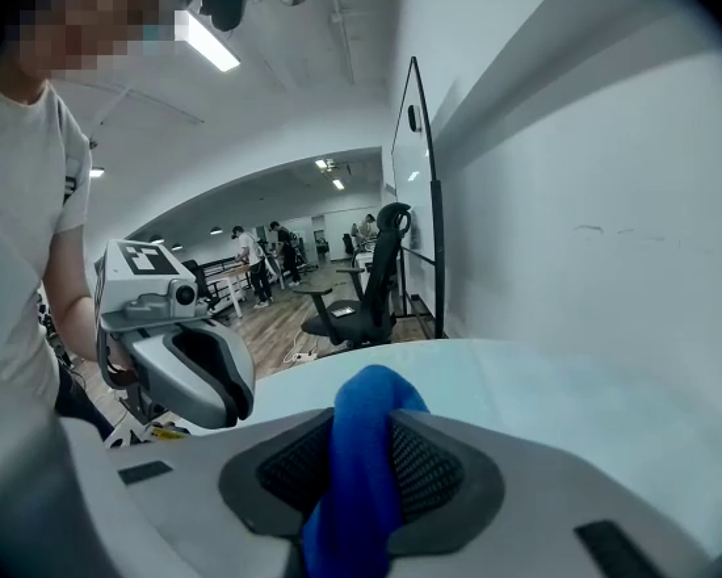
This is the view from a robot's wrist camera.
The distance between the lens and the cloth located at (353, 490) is 6.5 centimeters.
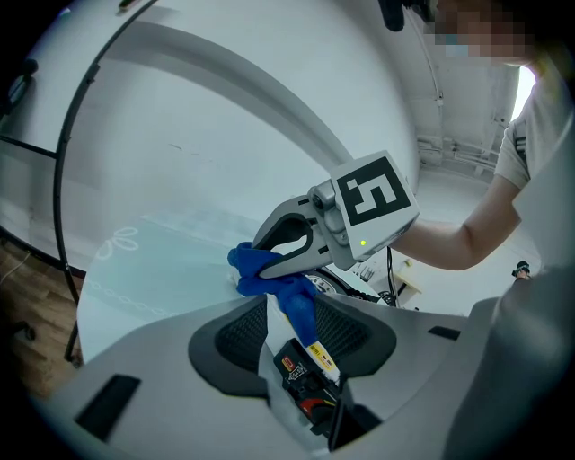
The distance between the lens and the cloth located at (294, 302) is 14.3 centimeters.
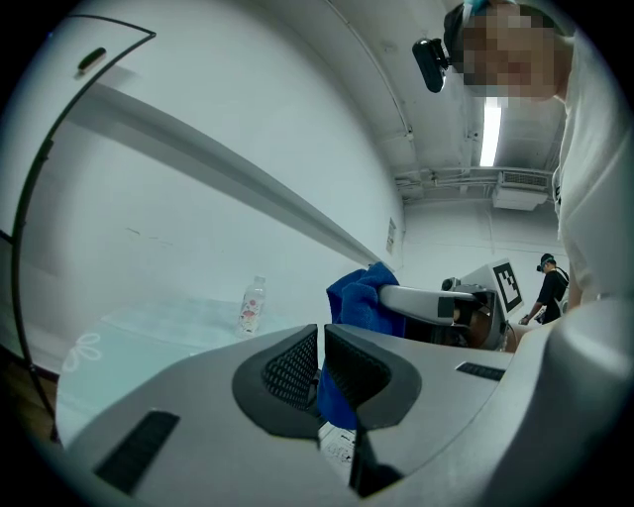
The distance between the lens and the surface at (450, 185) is 203.4 centimeters.
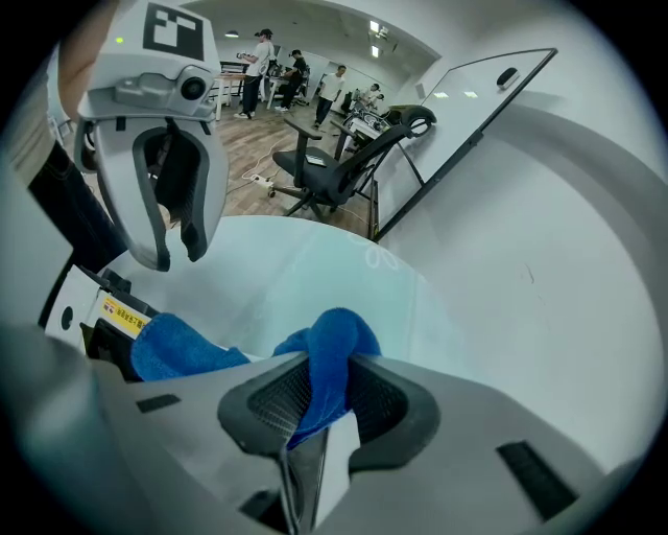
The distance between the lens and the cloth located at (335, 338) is 10.7 centimeters.
